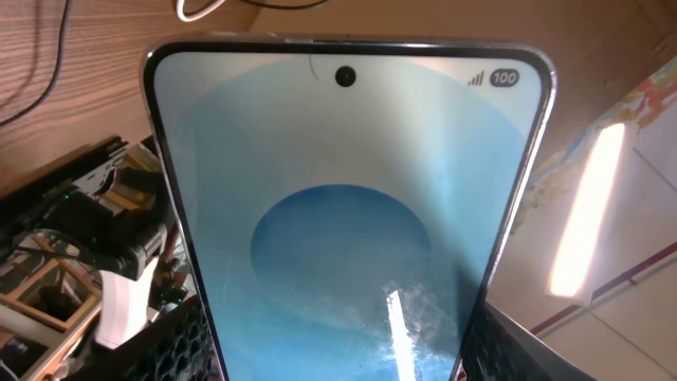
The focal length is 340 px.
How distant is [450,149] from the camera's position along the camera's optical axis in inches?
2.58

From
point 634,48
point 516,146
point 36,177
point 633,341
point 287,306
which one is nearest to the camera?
point 516,146

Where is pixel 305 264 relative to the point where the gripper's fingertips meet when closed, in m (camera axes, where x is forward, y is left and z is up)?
(-0.016, 0.007, 0.017)

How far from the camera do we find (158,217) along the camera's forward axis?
48.0 cm

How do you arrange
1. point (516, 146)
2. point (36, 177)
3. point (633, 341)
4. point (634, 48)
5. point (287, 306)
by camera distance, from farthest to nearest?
point (633, 341)
point (634, 48)
point (36, 177)
point (287, 306)
point (516, 146)

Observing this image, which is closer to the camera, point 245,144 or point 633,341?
point 245,144

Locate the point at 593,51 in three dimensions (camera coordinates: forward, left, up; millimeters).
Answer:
(707, -531, 293)

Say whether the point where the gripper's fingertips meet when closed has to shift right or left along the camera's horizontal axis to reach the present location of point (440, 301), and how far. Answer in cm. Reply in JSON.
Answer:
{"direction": "right", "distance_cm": 2.5}

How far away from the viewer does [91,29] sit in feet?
1.102

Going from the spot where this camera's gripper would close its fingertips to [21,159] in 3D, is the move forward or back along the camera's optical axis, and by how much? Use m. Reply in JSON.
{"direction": "forward", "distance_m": 0.276}

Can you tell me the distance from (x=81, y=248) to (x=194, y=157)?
46.5 centimetres

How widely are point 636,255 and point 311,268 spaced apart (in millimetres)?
2853

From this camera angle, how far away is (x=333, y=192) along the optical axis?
0.233ft

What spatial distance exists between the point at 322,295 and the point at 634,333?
2875mm

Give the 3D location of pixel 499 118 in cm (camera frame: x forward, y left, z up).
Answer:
(6.1, -2.9, 1.3)

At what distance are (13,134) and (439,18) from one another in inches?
29.38

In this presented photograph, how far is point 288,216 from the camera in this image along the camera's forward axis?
0.074m

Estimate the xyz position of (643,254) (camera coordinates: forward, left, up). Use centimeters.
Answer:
(215.8, -193.7, -40.0)

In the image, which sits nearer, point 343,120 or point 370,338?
point 343,120

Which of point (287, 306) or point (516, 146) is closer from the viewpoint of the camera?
point (516, 146)

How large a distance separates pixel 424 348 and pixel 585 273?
7.303ft

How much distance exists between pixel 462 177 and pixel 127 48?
1.551 ft

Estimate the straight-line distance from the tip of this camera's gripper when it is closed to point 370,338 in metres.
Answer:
0.012

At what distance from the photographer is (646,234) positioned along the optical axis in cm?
212.0

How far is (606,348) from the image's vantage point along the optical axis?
2188 millimetres

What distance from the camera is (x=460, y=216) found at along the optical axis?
0.238 feet

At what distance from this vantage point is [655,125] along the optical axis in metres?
2.013
